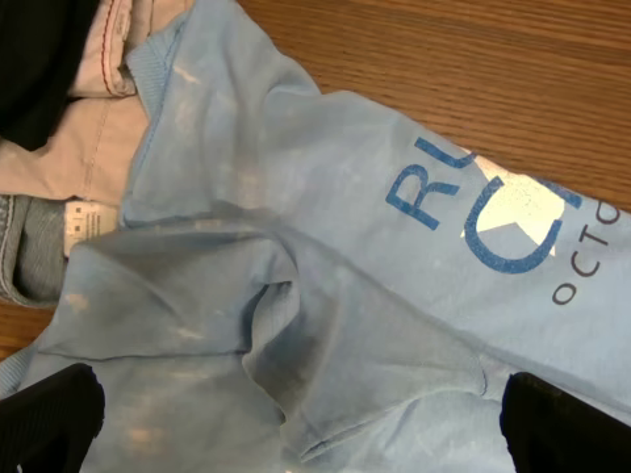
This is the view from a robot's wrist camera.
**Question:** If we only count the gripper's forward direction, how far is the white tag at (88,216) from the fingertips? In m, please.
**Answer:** The white tag at (88,216) is 0.109 m ahead.

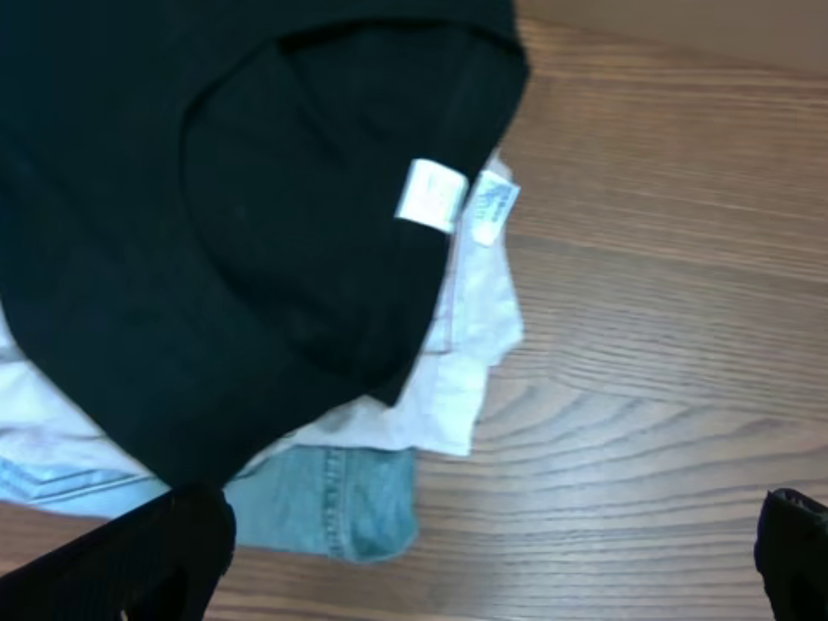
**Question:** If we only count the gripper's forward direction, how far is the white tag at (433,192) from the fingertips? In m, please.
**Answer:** The white tag at (433,192) is 0.159 m ahead.

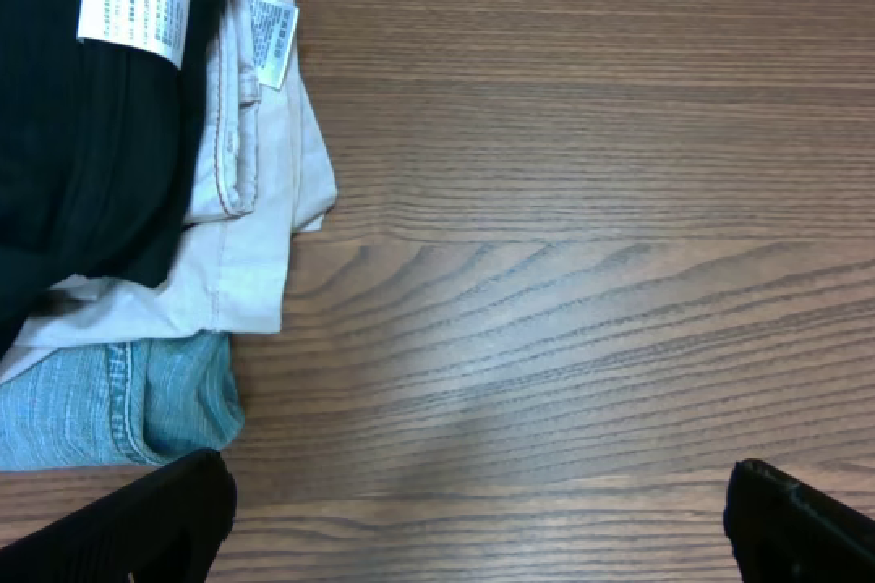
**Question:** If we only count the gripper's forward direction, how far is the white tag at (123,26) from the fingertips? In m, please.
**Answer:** The white tag at (123,26) is 0.113 m ahead.

